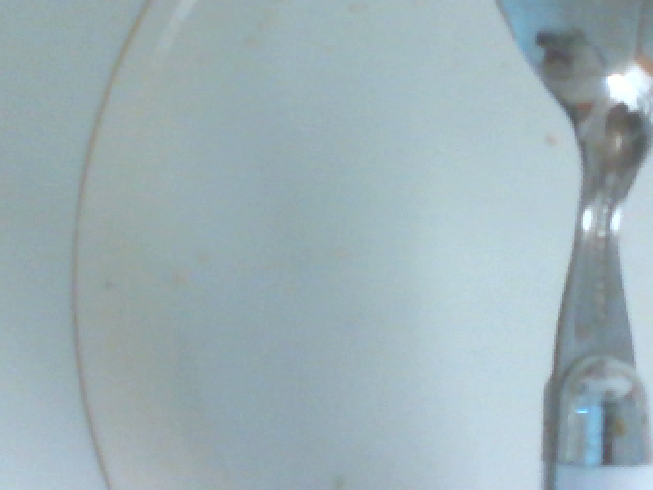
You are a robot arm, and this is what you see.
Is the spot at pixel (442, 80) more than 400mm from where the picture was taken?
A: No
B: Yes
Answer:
A
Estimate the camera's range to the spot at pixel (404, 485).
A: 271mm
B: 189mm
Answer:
B
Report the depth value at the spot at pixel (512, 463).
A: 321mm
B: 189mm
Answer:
B
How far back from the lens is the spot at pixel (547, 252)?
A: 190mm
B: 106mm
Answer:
A
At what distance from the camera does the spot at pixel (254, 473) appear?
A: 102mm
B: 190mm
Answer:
B
